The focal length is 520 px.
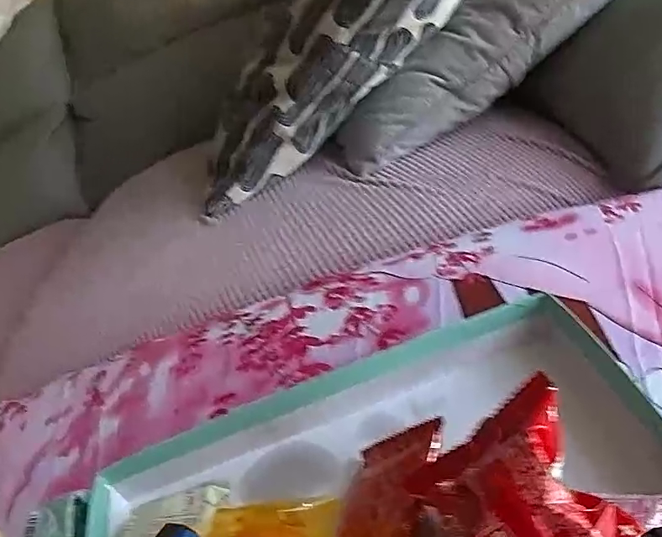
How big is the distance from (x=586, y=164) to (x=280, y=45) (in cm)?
31.6

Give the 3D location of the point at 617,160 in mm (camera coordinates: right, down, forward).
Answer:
(257, -112, 421)

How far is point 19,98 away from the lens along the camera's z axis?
0.91m

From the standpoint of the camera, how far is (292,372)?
12.70 inches

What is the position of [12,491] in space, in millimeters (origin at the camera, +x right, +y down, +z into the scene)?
(-259, 154, 322)

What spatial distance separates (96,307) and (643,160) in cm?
54.5

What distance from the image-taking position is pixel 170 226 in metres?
0.56

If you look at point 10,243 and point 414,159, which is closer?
point 414,159

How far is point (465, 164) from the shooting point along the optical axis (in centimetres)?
47.8

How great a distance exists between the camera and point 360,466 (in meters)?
0.25

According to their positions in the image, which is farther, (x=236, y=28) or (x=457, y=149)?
(x=236, y=28)

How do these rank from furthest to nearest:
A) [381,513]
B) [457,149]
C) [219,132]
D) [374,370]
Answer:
[219,132] → [457,149] → [374,370] → [381,513]

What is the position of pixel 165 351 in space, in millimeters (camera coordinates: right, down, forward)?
(-131, 60, 389)

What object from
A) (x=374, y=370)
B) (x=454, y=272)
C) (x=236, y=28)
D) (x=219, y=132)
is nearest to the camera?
(x=374, y=370)

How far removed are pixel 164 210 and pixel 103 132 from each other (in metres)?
0.43

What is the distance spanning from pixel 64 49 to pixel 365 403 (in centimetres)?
105.7

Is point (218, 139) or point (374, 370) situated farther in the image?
point (218, 139)

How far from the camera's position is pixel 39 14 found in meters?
0.90

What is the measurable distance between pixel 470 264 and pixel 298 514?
0.722ft

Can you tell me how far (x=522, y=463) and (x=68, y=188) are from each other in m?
1.01

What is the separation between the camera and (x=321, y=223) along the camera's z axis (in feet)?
1.53

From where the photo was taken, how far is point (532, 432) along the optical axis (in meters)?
0.15

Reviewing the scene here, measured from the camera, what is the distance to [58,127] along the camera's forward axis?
927 mm
